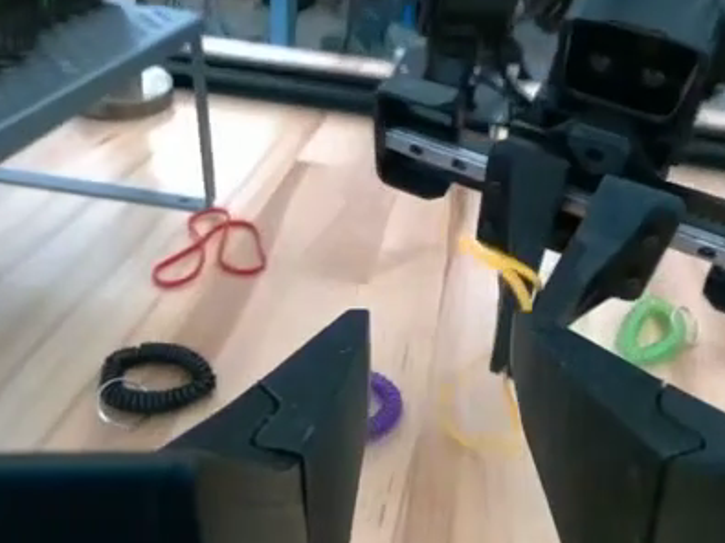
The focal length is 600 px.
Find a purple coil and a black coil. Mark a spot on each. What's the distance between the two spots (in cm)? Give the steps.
Purple coil: pixel (382, 419), depth ~ 28.3 cm
Black coil: pixel (138, 400), depth ~ 27.4 cm
Gap in the image plane ~ 11.3 cm
Depth gap = 28.3 - 27.4 = 0.9 cm
Distance = sqrt(gap in the image plane**2 + depth gap**2) = sqrt(11.3**2 + 0.9**2) = 11.3 cm
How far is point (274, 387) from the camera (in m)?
0.074
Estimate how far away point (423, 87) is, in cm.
24.6
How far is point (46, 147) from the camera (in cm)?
48.6
